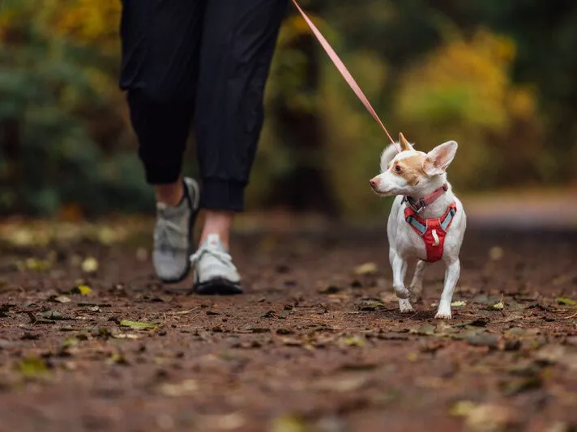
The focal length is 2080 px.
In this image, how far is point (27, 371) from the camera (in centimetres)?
561

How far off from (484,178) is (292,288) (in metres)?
58.7

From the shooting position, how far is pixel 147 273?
13018 mm

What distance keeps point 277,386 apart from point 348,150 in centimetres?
3950

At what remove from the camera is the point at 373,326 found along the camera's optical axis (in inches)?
293

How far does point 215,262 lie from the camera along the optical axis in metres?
9.59

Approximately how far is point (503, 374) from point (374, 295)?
176 inches

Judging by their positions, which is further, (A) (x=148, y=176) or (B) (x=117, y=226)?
(B) (x=117, y=226)

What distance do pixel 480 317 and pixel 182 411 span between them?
334 centimetres

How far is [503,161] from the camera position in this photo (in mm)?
70672

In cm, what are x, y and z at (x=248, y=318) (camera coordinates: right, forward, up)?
(-16, 804, -40)

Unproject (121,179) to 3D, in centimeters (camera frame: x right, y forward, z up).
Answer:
(-208, 2599, 46)

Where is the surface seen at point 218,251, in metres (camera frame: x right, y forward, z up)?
(-0.32, 9.61, -0.16)

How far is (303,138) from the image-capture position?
32283 millimetres

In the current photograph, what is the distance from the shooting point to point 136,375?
558 cm

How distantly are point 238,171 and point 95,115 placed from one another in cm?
1905

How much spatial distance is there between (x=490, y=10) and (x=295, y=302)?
15.4 m

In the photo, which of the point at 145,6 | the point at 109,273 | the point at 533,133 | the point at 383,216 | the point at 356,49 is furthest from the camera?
the point at 533,133

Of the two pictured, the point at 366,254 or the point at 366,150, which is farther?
the point at 366,150

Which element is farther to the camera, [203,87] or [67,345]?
[203,87]

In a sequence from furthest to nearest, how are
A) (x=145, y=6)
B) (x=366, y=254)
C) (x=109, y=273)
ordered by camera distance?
(x=366, y=254), (x=109, y=273), (x=145, y=6)

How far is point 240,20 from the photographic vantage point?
9.66m

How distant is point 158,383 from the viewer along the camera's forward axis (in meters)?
5.39
